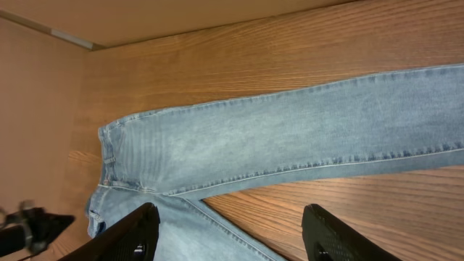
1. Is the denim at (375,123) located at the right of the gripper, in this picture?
yes
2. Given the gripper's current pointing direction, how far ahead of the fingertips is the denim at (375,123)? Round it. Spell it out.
eleven inches
